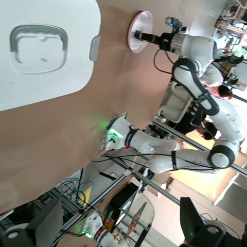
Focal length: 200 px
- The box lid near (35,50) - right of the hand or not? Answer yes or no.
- no
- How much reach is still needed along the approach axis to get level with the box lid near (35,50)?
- 0.240 m
